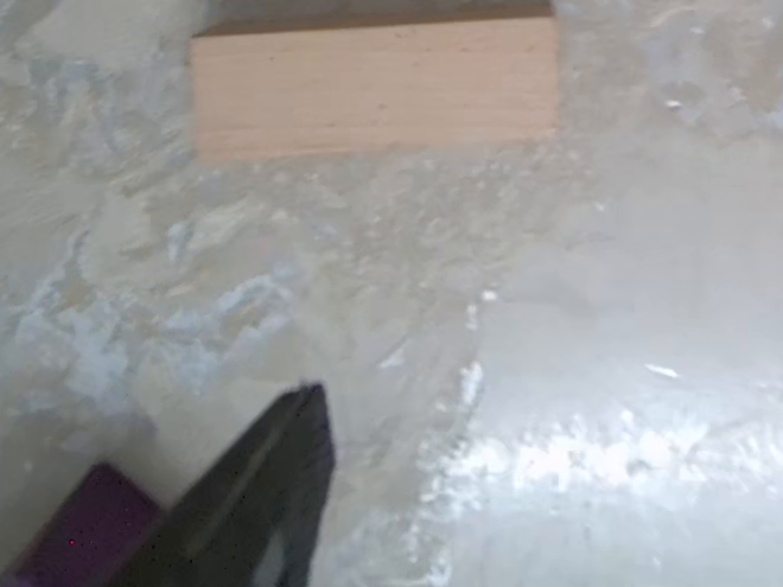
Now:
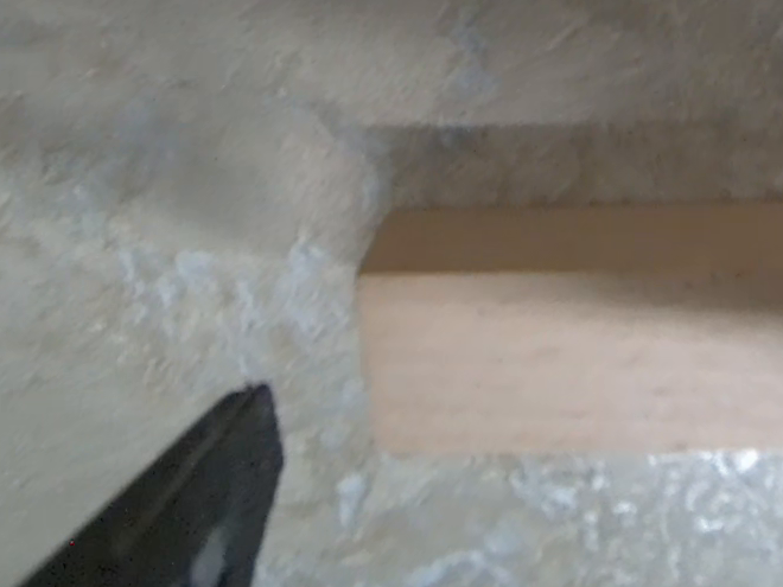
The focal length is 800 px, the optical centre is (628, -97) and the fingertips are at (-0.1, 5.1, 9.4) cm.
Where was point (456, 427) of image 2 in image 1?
[248, 140]
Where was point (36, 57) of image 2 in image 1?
out of view
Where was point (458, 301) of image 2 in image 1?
[254, 52]
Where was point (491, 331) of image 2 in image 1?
[275, 70]
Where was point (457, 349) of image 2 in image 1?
[252, 84]
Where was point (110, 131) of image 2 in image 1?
out of view
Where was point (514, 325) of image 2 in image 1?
[290, 65]
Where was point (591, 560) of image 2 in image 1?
[348, 276]
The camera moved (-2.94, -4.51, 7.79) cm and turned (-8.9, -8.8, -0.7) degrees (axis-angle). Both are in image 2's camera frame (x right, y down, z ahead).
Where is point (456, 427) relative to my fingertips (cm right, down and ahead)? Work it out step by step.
Match in image 1: (248, 140)
Lens distortion: small
With the camera's turn undone = (248, 140) rotated by (8.9, 8.8, 0.7) degrees = (397, -3)
Parallax in y = -3 - 427 = -430 px
Pixels from centre = -3 - (-97) = 94 px
Depth = (focal length · move down - pixels from centre · move ahead) / parallax = (800 · (-4.51) - 94 · 7.79) / (-430) = (-3608 - 732.26) / (-430) = -4340.26 / (-430) = 10.1 cm
Right of the camera ≈ -2.2 cm
Down from the camera ≈ 6.2 cm
Offset = (right, down, depth) - fingertips = (-2.2, 6.2, 10.1) - (-0.1, 5.1, 9.4) = (-2.1, 1.1, 0.7) cm
Would closing now pinch that exact spot? maybe
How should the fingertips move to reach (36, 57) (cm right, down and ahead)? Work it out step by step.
Match in image 1: out of view, so can't triangulate
Estimated depth ≈ 11.2 cm
Right of the camera ≈ -8.3 cm
Down from the camera ≈ 2.0 cm
Offset = (right, down, depth) - fingertips = (-8.3, 2.0, 11.2) - (-0.1, 5.1, 9.4) = (-8.2, -3.1, 1.8) cm
Would closing now pinch that exact spot? no
